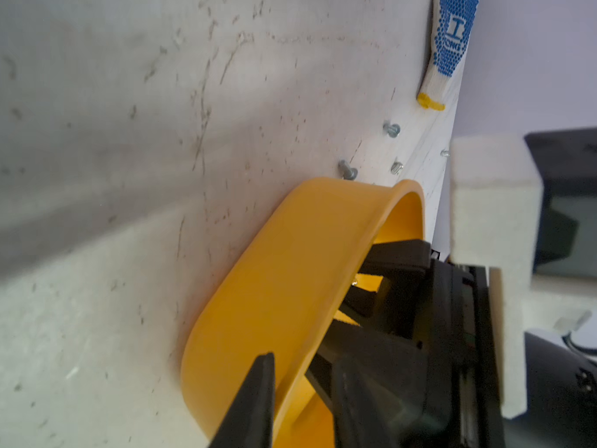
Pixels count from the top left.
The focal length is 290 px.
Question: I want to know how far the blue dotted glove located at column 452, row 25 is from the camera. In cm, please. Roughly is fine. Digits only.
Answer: 30

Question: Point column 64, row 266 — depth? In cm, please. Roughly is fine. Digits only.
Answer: 10

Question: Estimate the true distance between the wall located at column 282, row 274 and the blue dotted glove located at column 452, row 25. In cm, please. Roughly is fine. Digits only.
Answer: 32

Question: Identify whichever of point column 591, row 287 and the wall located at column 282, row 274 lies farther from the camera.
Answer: wall located at column 282, row 274

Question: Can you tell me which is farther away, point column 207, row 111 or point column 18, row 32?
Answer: point column 207, row 111

